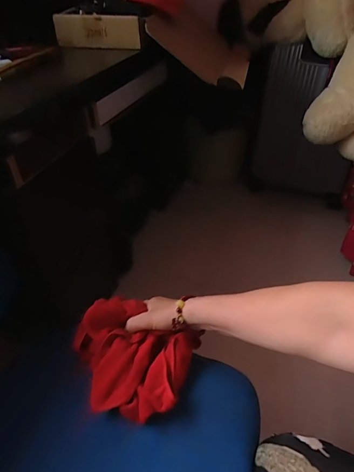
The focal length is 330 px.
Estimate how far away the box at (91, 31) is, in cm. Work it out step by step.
Edge pixels: (54, 30), (139, 32)
Actual size ~ 24.7 cm
Size in pixels = sqrt((139 - 54)**2 + (32 - 30)**2) = 85 px
Distance from the camera = focal length * actual size / size in pixels = 330 * 24.7 / 85 = 95.9 cm
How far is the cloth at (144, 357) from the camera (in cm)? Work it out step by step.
Edge pixels: (73, 343), (200, 343)
Actual size ~ 18.5 cm
Size in pixels = 200 - 73 = 127 px
Distance from the camera = focal length * actual size / size in pixels = 330 * 18.5 / 127 = 48.1 cm
